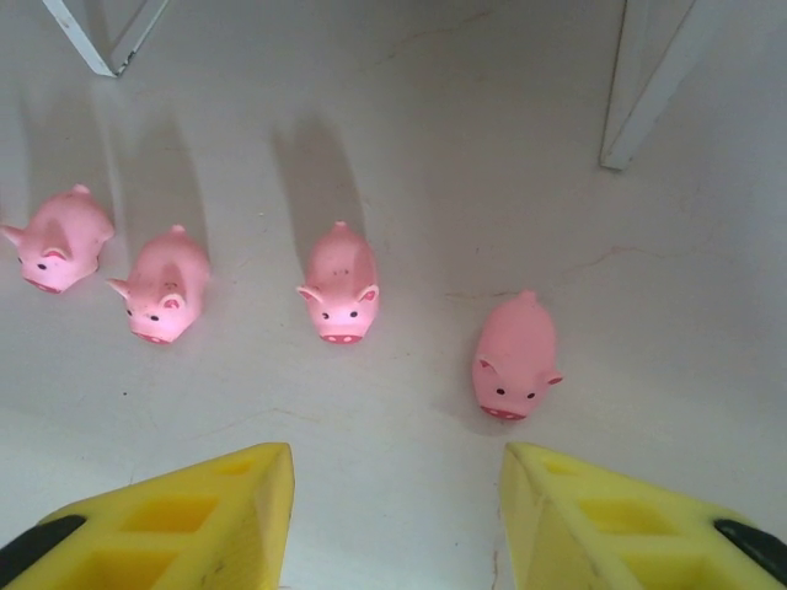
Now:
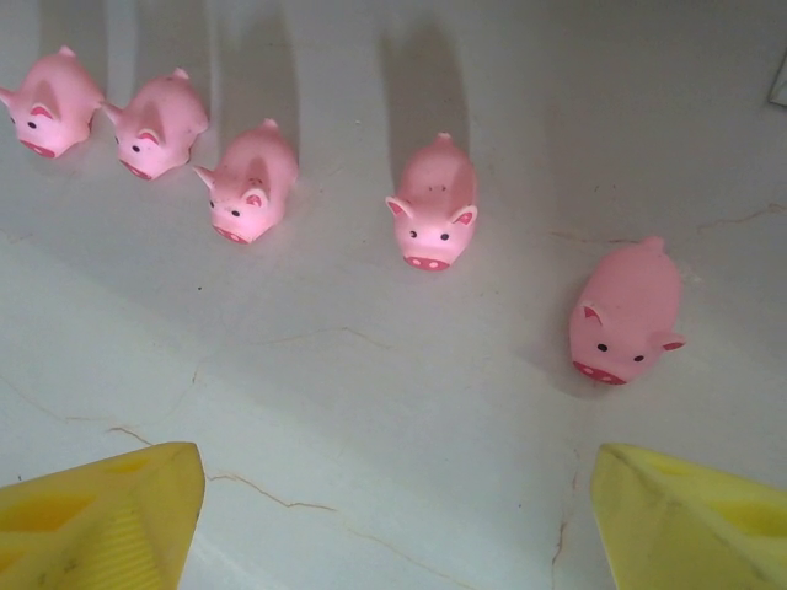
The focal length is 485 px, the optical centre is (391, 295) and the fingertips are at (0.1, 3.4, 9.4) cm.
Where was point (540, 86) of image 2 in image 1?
[417, 167]
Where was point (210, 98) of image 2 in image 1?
[113, 206]
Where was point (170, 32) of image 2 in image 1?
[62, 145]
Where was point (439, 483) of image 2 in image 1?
[383, 539]
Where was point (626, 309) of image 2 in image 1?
[513, 356]
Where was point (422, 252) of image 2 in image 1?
[336, 330]
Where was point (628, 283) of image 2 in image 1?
[511, 334]
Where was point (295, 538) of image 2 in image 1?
out of view
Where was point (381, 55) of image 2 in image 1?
[275, 151]
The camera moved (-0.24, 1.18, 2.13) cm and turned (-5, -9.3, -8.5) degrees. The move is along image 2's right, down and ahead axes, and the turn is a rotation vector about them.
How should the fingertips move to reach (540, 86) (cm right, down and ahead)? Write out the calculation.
Match in image 1: (417, 167)
Lens distortion: small
Without the rotation = (417, 167) rotated by (5, 9.3, 8.5) degrees = (522, 128)
Shift in y = 128 - 86 = 42 px
Pixels from centre = 128 - 295 = -167 px
Depth = (focal length · move down - pixels from centre · move ahead) / shift = (485 · 1.18 - (-167) · 2.13) / 42 = (572.3 - (-355.71)) / 42 = 928.01 / 42 = 22.1 cm
Right of the camera = (x - centre x) · depth / focal length = (540 - 391) · 22.1 / 485 = 6.8 cm
Down from the camera = (y - centre y) · depth / focal length = (86 - 295) · 22.1 / 485 = -9.5 cm
From the fingertips = (right, down, depth) - fingertips = (6.8, -9.5, 22.1) - (0.1, 3.4, 9.4) = (6.7, -12.9, 12.7) cm
Between the fingers? no
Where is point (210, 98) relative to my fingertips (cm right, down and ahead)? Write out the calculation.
Match in image 1: (113, 206)
Lens distortion: small
Without the rotation = (113, 206) rotated by (5, 9.3, 8.5) degrees = (222, 137)
Shift in y = 137 - 98 = 39 px
Pixels from centre = 137 - 295 = -158 px
Depth = (focal length · move down - pixels from centre · move ahead) / shift = (485 · 1.18 - (-158) · 2.13) / 39 = (572.3 - (-336.54)) / 39 = 908.84 / 39 = 23.3 cm
Right of the camera = (x - centre x) · depth / focal length = (210 - 391) · 23.3 / 485 = -8.7 cm
Down from the camera = (y - centre y) · depth / focal length = (98 - 295) · 23.3 / 485 = -9.5 cm
From the fingertips = (right, down, depth) - fingertips = (-8.7, -9.5, 23.3) - (0.1, 3.4, 9.4) = (-8.8, -12.9, 13.9) cm
Between the fingers? no
